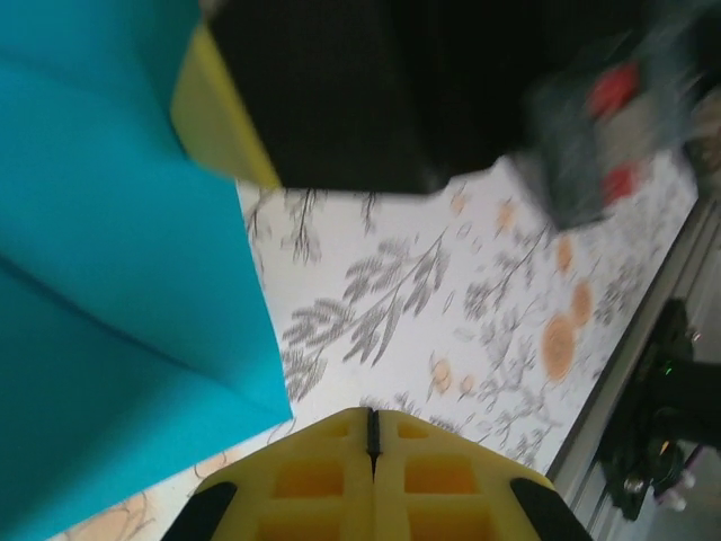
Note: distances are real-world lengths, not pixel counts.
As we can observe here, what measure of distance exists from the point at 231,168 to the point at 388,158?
0.039 meters

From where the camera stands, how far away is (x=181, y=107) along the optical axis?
10.4 cm

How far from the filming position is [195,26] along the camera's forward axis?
12.0 centimetres

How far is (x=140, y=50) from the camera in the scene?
0.111m

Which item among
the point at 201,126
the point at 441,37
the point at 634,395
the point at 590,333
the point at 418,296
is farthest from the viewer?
the point at 634,395

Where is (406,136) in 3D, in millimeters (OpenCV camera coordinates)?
(8, -26, 84)

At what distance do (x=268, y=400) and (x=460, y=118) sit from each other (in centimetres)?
9.6

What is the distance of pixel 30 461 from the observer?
96 mm

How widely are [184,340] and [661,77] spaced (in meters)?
0.117

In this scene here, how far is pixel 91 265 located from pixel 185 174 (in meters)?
0.033

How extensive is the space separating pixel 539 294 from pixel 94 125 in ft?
0.721

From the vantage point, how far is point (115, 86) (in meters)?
0.108

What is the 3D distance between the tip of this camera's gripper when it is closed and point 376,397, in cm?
7.1

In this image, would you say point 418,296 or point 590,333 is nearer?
point 418,296

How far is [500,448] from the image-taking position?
217 millimetres

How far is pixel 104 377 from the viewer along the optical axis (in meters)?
0.105

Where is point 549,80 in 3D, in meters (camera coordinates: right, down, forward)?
(0.026, -0.027, 0.062)

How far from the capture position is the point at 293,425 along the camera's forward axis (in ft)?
0.458

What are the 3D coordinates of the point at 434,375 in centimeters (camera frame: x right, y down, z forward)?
(2.9, 4.4, 18.5)

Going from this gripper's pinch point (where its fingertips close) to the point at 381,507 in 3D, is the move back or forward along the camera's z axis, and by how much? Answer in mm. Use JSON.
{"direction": "back", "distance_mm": 37}

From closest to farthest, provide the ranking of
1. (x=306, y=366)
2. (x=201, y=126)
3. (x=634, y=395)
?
1. (x=201, y=126)
2. (x=306, y=366)
3. (x=634, y=395)

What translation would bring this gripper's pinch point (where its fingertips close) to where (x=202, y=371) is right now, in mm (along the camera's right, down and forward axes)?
(-47, -7, 27)

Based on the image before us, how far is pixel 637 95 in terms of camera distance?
63 mm

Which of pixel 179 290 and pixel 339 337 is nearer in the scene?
pixel 179 290

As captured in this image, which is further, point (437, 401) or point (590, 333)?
point (590, 333)

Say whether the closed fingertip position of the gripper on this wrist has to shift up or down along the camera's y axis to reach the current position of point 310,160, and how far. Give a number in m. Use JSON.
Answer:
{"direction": "up", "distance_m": 0.057}

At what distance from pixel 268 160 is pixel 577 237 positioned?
242 millimetres
